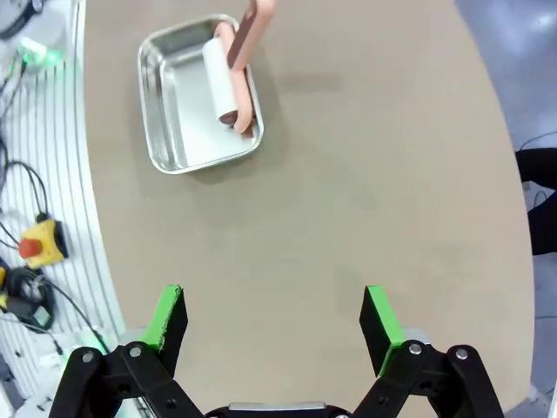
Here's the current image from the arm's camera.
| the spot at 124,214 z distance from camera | 37.6 centimeters. |
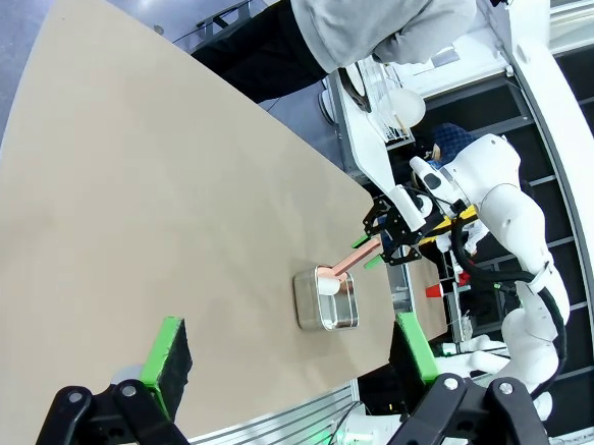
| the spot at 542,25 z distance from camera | 333.6 centimeters. |
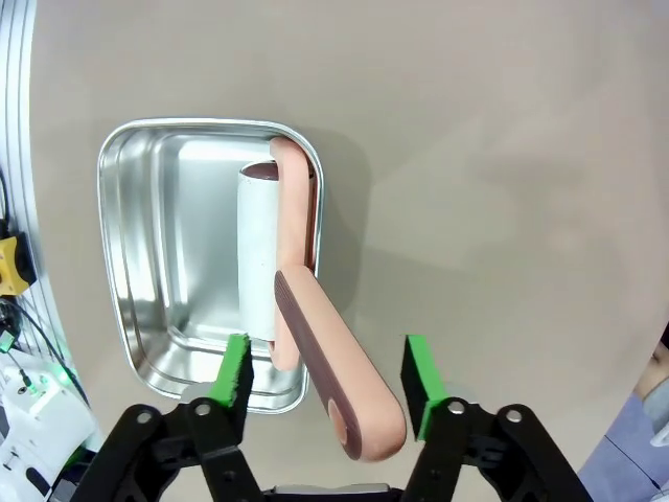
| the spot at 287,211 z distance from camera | 18.6 centimeters. |
